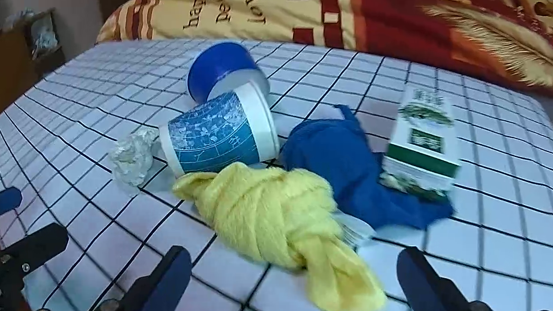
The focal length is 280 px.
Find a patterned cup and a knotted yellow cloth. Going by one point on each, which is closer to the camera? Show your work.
Patterned cup: at (231, 128), depth: about 19.3 cm
Knotted yellow cloth: at (273, 215), depth: about 14.0 cm
Depths: 14.0 < 19.3
Closer: knotted yellow cloth
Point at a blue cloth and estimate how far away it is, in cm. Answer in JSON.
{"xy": [331, 148], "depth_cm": 18.5}
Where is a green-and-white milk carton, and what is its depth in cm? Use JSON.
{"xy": [420, 162], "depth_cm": 16.8}
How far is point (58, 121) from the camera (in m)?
0.325
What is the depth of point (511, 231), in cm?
16.3
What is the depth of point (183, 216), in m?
0.197
